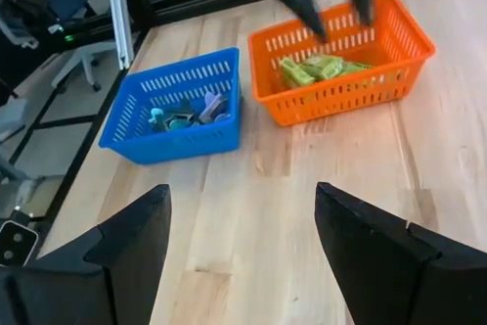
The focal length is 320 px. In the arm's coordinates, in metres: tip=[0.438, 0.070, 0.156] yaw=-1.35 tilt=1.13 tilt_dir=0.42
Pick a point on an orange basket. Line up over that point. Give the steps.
Orange basket: pixel (391, 46)
Spot straight below the gripper: (324, 315)
Offset right in the picture ≈ 0.123 m
Offset up in the picture ≈ 0.232 m
Picture right, in the arm's axes = (cos(yaw), sin(yaw)) = (cos(-1.35), sin(-1.35)) = (0.219, -0.976)
Picture up, in the arm's axes = (-sin(yaw), cos(yaw)) = (0.976, 0.219)
Move = offset right · picture right + offset up · picture up = 0.123 · (0.219, -0.976) + 0.232 · (0.976, 0.219) = (0.253, -0.069) m
Goal = tip + move = (0.438, 0.070) + (0.253, -0.069) = (0.691, 0.001) m
Distance to move = √(0.253² + (-0.069)²) = 0.262 m
Lined up before moving (within 0.02 m)? 0.262 ≥ 0.02, so no
